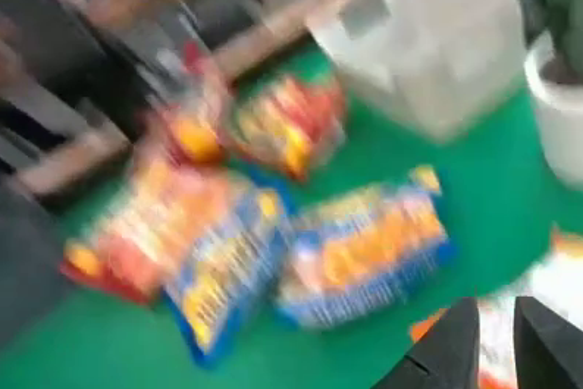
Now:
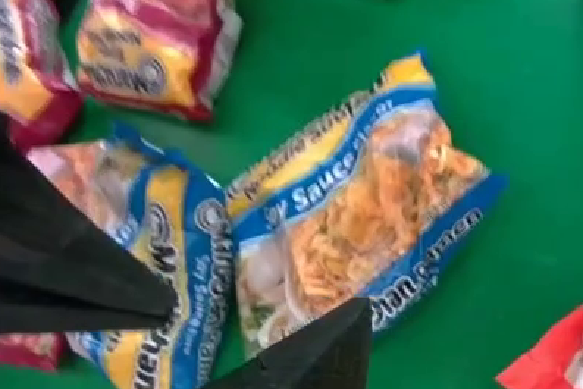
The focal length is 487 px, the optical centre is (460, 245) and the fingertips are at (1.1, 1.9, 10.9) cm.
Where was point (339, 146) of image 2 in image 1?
[371, 204]
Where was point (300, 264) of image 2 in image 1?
[326, 262]
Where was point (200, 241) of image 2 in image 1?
[276, 235]
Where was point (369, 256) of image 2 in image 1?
[367, 264]
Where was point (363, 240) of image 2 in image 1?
[367, 255]
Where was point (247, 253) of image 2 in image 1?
[299, 251]
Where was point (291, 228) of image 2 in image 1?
[329, 243]
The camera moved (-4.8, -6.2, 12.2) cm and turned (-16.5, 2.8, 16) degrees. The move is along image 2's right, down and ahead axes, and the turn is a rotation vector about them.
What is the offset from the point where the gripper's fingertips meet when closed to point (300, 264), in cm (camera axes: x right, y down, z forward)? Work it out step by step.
Same point in image 1: (326, 262)
Lens distortion: small
Corrected for the turn = (326, 262) rotated by (16.5, -2.8, -16) degrees = (287, 162)
Disparity in y = 162 - 264 = -102 px
Pixels from centre = 162 - 245 = -83 px
Depth = (focal length * move down - pixels from centre * move ahead) / disparity = (487 * (-6.2) - (-83) * 12.2) / (-102) = (-3019.4 - (-1012.6)) / (-102) = -2006.8 / (-102) = 19.7 cm
Right of the camera = (x - centre x) * depth / focal length = (300 - 460) * 19.7 / 487 = -6.5 cm
Down from the camera = (y - centre y) * depth / focal length = (264 - 245) * 19.7 / 487 = 0.8 cm
Offset = (right, down, depth) - fingertips = (-6.5, 0.8, 19.7) - (1.1, 1.9, 10.9) = (-7.6, -1.1, 8.8) cm
Is that point where the fingertips would close? no
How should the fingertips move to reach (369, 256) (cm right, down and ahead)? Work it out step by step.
Same point in image 1: (367, 264)
Lens distortion: small
Corrected for the turn = (367, 264) rotated by (16.5, -2.8, -16) degrees = (329, 152)
Disparity in y = 152 - 256 = -104 px
Pixels from centre = 152 - 245 = -93 px
Depth = (focal length * move down - pixels from centre * move ahead) / disparity = (487 * (-6.2) - (-93) * 12.2) / (-104) = (-3019.4 - (-1134.6)) / (-104) = -1884.8 / (-104) = 18.1 cm
Right of the camera = (x - centre x) * depth / focal length = (369 - 460) * 18.1 / 487 = -3.4 cm
Down from the camera = (y - centre y) * depth / focal length = (256 - 245) * 18.1 / 487 = 0.4 cm
Offset = (right, down, depth) - fingertips = (-3.4, 0.4, 18.1) - (1.1, 1.9, 10.9) = (-4.5, -1.5, 7.2) cm
Is that point where the fingertips would close? no
